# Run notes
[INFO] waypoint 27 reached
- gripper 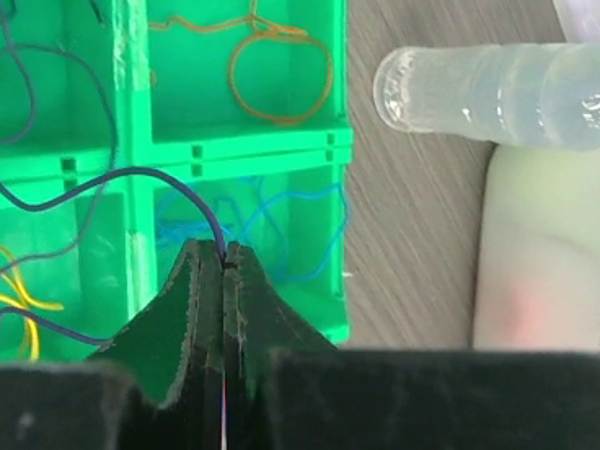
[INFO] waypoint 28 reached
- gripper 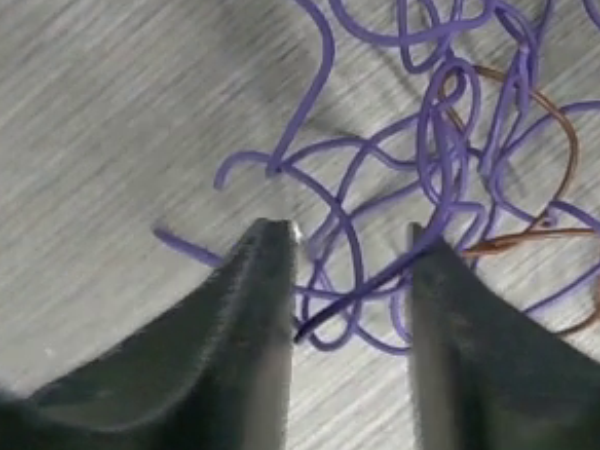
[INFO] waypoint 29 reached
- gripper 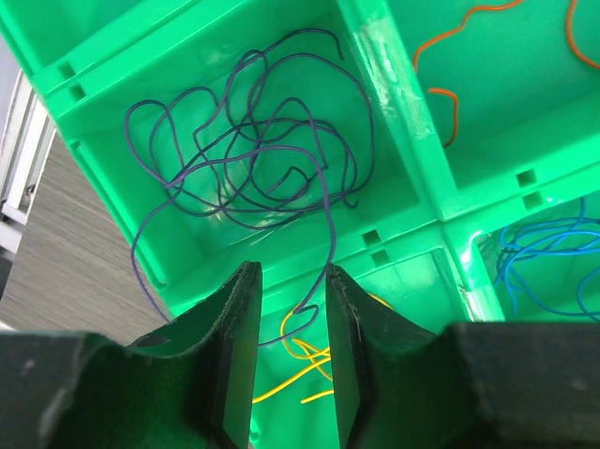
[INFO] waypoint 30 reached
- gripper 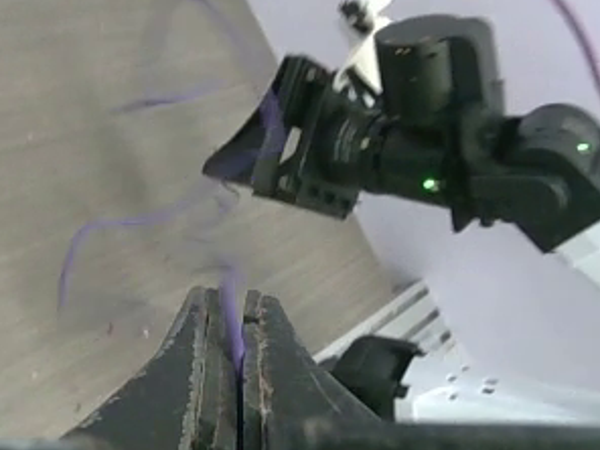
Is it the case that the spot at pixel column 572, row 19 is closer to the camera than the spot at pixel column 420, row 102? no
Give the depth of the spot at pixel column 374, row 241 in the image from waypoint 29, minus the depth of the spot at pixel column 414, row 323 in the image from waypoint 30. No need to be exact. -78 centimeters
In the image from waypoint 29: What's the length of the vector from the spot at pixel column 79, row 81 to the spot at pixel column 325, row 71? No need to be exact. 13 centimeters
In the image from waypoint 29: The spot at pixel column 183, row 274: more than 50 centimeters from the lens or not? no
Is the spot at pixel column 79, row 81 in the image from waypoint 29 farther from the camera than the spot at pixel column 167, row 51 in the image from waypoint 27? no
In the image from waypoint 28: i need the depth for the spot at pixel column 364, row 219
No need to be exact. 19 centimeters
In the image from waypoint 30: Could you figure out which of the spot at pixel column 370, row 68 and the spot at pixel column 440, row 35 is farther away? the spot at pixel column 370, row 68
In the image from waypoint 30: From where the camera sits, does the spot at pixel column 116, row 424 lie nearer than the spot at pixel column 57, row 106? yes
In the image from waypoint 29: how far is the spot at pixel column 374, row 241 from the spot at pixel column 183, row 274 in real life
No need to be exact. 13 centimeters
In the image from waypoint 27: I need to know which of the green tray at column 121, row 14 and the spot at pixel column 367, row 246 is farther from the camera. the spot at pixel column 367, row 246
